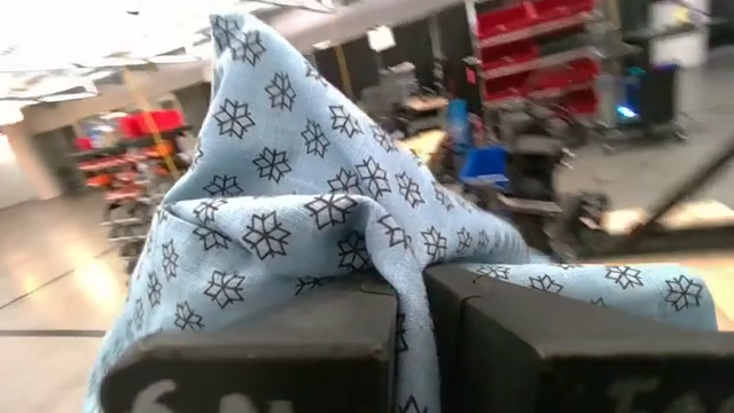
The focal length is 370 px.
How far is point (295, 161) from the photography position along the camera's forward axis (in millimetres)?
101

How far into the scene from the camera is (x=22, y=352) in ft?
8.850

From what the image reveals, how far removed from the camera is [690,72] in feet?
11.336

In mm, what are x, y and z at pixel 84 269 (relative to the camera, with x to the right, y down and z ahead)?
(-3062, 636, 3934)

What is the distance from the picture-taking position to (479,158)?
6.996ft

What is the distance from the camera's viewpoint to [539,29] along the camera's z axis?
3.441 metres

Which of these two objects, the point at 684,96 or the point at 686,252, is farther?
the point at 684,96

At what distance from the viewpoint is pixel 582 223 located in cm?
49.2

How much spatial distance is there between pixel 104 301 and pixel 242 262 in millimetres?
3828

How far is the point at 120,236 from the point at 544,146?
11.210ft

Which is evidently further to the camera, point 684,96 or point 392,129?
point 684,96

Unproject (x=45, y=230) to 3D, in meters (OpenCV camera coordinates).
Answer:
(-4.457, 0.279, 5.036)

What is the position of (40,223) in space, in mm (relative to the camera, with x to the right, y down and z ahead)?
(-4523, 185, 5040)

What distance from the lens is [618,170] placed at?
9.686ft

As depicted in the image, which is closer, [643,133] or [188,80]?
[643,133]

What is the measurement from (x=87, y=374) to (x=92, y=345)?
1.194 ft

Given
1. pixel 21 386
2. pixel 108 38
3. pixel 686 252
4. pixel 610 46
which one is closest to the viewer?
pixel 686 252

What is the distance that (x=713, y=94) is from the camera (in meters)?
3.469

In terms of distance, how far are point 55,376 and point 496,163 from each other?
9.857 ft

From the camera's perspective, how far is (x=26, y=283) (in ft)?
12.567

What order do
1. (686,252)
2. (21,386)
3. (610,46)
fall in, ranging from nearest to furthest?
(686,252)
(21,386)
(610,46)

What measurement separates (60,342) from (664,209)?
11.840 feet

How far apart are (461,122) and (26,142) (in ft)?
17.938
